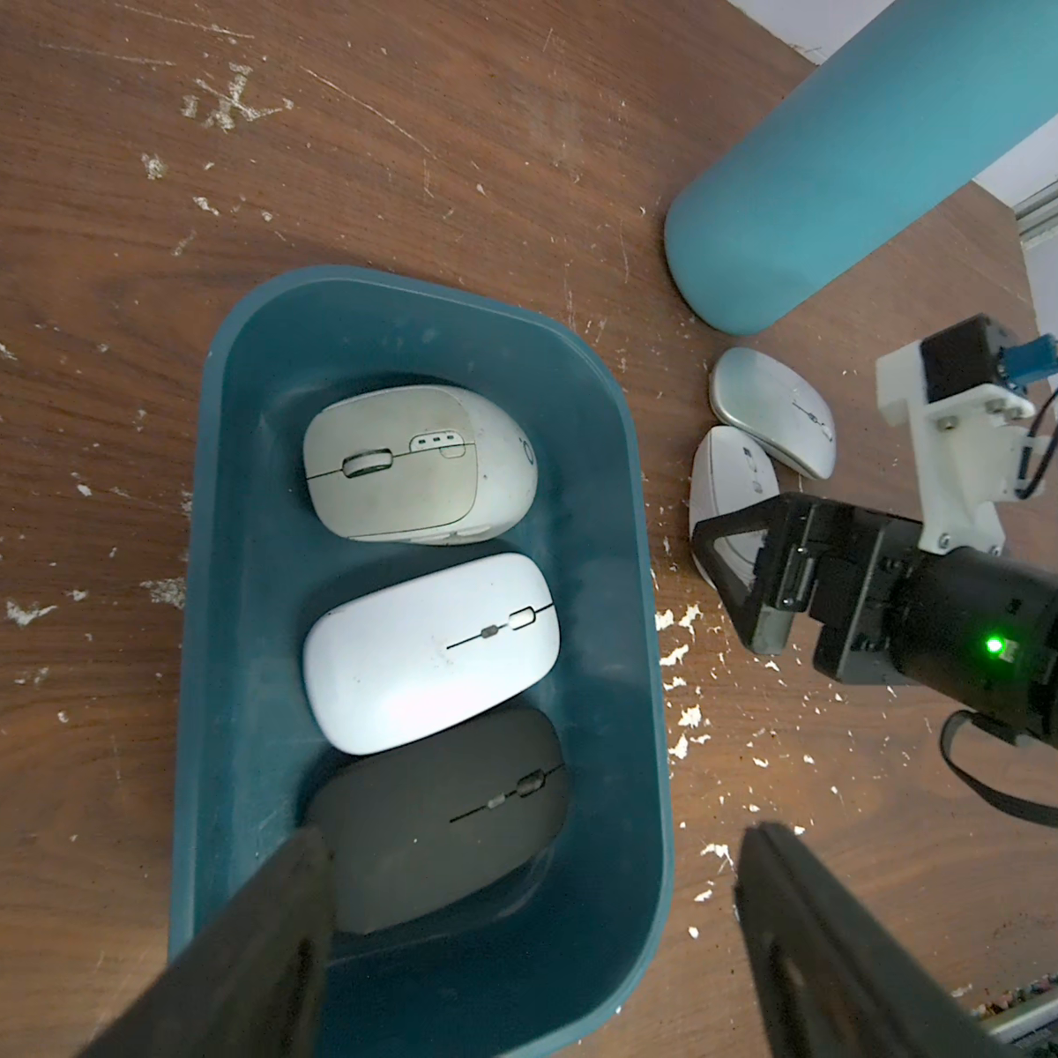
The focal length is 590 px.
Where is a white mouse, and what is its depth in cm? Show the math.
Location: (434, 648)
Edges: (308, 698), (554, 608)
Size in the image = √((554 - 308)² + (698 - 608)²) = 262 px
Physical size ≈ 10.7 cm
Distance = focal length · physical size / size in the image = 590 · 10.7 / 262 = 24.1 cm
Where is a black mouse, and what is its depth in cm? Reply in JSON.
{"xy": [445, 809], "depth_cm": 22.1}
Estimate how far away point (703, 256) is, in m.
0.349
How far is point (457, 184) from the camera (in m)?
0.314
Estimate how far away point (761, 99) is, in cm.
47.5
